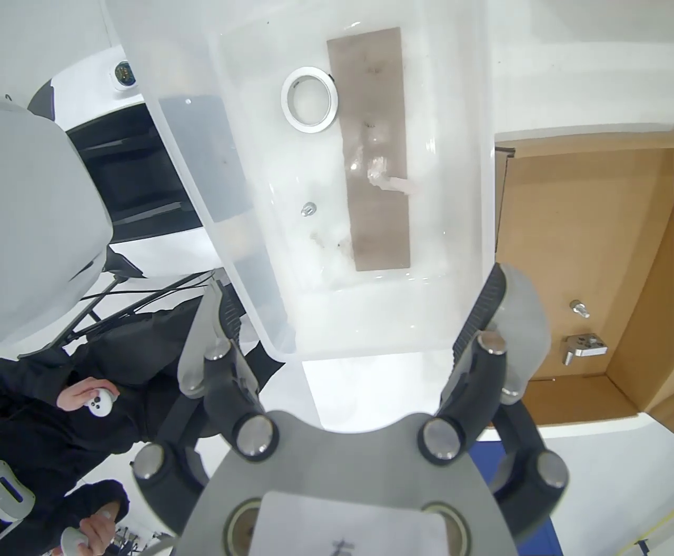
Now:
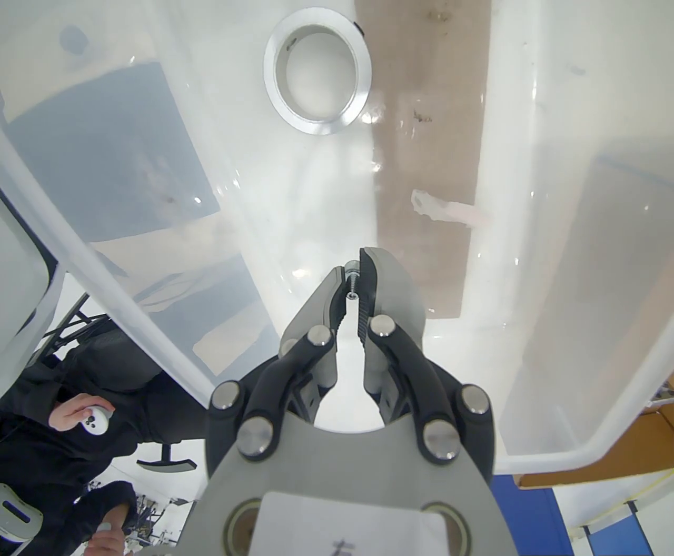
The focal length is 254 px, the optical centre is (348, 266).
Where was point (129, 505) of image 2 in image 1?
[121, 503]
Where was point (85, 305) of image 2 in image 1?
[98, 305]
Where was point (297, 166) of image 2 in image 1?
[297, 153]
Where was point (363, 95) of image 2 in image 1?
[334, 111]
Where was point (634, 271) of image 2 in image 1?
[495, 206]
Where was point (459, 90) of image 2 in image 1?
[389, 109]
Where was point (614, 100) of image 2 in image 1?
[480, 110]
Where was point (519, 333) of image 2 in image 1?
[455, 280]
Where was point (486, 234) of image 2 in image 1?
[418, 199]
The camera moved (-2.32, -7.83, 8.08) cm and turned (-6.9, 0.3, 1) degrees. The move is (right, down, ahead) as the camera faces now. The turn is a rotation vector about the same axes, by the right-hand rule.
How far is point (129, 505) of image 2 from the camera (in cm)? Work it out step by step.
Match in image 1: (121, 503)
Lens distortion: too large to triangulate
Depth by eye: about 70.4 cm
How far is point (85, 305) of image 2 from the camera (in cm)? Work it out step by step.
Match in image 1: (98, 305)
Lens distortion: too large to triangulate
Depth by eye: about 91.9 cm
